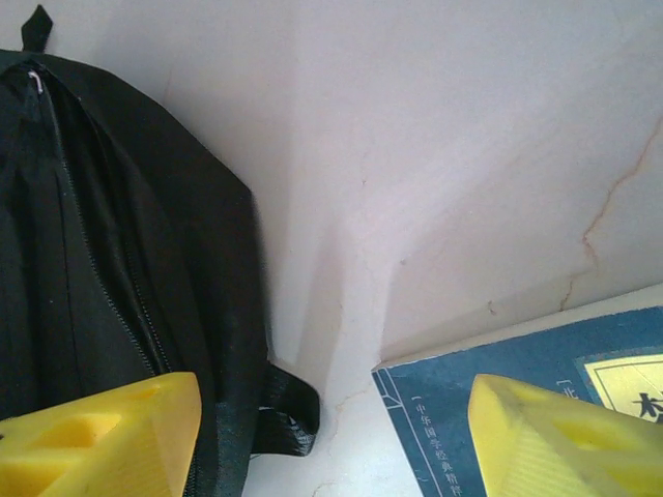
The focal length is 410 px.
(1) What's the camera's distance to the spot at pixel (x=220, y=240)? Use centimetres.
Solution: Around 20.0 centimetres.
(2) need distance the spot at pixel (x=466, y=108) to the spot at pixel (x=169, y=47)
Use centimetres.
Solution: Somewhere around 19.1 centimetres.
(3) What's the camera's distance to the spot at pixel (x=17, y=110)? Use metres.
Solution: That's 0.232 metres.
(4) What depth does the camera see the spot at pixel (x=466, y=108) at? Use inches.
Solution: About 6.3 inches from the camera.
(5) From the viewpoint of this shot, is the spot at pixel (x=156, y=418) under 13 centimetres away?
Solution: Yes
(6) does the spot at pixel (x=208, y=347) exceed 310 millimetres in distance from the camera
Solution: No
